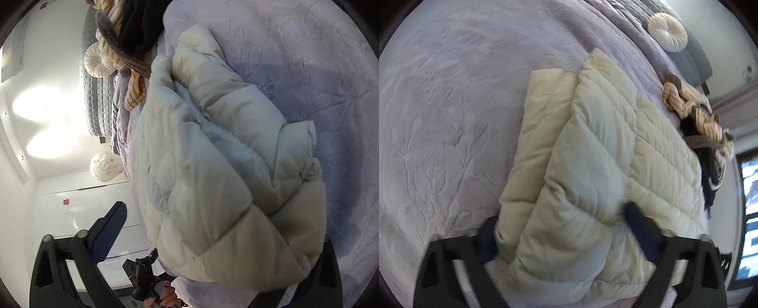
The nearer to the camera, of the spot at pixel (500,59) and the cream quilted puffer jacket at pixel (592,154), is the cream quilted puffer jacket at pixel (592,154).
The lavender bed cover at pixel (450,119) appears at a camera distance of 0.085 metres.
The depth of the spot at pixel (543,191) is 0.074 metres.
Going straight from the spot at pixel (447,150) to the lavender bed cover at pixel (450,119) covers 0.027 metres.
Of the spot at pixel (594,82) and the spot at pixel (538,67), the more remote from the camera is the spot at pixel (538,67).
